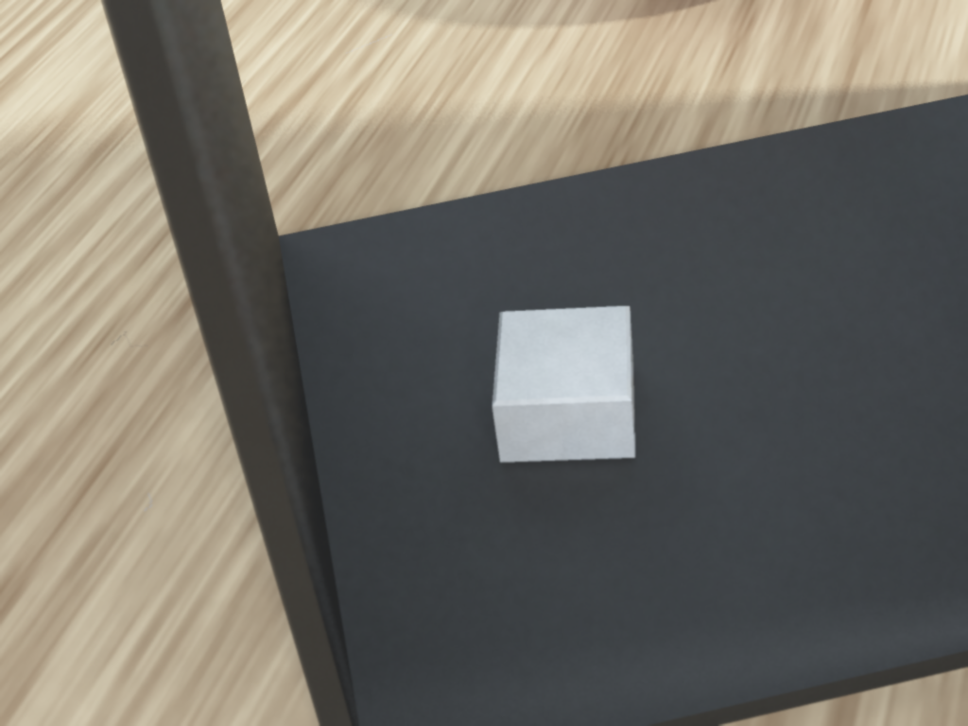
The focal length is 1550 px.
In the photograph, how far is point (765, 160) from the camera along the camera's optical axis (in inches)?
15.74

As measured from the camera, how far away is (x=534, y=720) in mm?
278

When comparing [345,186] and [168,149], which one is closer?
[168,149]

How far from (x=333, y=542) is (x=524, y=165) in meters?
0.14

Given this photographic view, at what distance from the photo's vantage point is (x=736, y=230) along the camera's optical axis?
1.244 feet

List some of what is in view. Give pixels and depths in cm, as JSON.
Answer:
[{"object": "block", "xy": [564, 385], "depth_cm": 31.7}]

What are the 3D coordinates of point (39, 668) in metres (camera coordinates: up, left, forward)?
(-0.060, 0.088, 0.306)

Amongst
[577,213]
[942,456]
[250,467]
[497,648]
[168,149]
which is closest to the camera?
[168,149]

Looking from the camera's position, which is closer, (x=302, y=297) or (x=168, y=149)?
(x=168, y=149)

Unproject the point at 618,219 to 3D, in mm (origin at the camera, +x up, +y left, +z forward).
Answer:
(36, -34, 387)

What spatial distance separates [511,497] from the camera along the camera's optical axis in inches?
12.60

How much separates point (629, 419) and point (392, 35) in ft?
0.68

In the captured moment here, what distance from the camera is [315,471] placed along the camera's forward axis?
12.68 inches

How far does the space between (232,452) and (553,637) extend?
0.09m

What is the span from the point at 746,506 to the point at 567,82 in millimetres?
178

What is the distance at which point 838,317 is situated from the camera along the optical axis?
0.35 m

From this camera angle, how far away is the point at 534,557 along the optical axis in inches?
12.09

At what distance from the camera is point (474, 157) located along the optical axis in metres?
0.42
